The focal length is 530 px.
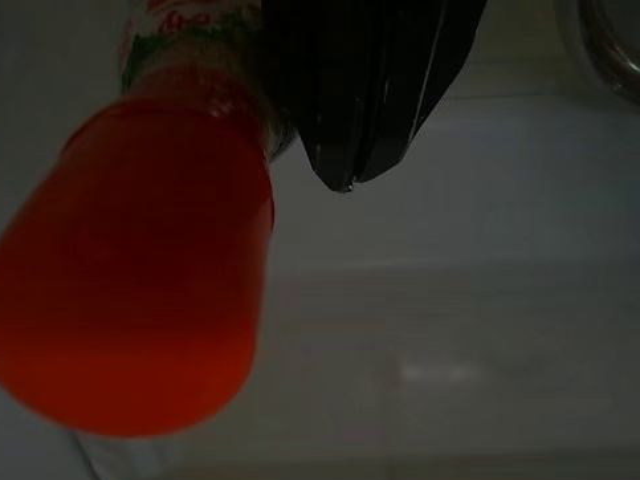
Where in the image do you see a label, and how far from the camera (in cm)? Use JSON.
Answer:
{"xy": [184, 19], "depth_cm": 9.7}

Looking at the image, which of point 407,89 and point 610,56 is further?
point 610,56

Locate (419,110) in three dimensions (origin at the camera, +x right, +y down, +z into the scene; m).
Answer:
(0.014, -0.019, 0.076)

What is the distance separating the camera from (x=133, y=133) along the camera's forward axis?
0.064 metres

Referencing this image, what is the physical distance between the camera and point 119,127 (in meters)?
0.065

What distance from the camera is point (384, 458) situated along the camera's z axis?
26.1cm

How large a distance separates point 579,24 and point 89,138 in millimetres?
259

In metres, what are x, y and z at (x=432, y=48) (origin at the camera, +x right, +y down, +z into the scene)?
(0.014, -0.025, 0.068)

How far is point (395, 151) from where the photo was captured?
83mm

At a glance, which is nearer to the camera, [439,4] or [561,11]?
[439,4]

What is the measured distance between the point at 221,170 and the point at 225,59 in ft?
0.100

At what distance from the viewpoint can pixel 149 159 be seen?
0.061 m

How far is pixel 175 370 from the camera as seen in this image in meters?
0.055

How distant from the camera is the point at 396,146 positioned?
8.2 centimetres

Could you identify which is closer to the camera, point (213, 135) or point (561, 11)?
point (213, 135)

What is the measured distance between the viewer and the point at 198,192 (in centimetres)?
6.0

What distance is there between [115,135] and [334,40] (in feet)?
0.096
